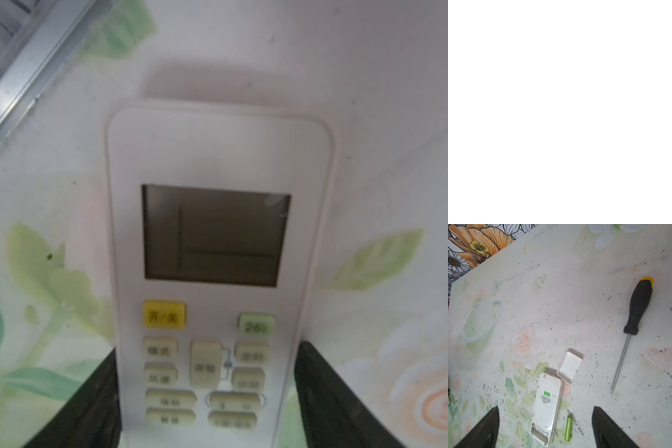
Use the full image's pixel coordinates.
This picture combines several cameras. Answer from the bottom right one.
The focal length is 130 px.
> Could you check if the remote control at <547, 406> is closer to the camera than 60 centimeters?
Yes
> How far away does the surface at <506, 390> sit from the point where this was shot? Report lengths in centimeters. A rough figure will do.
I'd say 34 centimeters.
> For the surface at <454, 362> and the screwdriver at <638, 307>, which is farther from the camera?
The surface at <454, 362> lies farther out.
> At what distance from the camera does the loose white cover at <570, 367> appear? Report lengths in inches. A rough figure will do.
10 inches or so.
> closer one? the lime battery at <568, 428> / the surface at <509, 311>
The lime battery at <568, 428>, it seems.
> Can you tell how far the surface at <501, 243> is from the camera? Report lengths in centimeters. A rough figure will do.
The depth is 44 centimeters.
